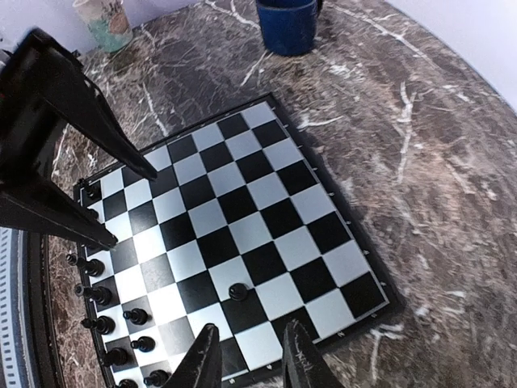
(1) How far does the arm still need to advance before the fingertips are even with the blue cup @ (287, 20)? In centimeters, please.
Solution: 33.0 centimeters.
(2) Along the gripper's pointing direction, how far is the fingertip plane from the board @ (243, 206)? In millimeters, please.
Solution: 169 millimeters.
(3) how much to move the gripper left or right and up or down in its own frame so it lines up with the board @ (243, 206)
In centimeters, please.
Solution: 0.8 centimeters left and 3.6 centimeters down.
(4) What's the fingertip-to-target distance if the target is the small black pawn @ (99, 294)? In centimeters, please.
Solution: 20.6 centimeters.
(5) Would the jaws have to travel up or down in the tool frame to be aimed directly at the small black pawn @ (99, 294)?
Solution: Down.
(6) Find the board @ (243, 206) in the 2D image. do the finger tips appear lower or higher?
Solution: Lower.
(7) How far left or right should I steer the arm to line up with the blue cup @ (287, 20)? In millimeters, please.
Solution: 48 millimeters right.
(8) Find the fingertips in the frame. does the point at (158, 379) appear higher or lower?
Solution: Lower.
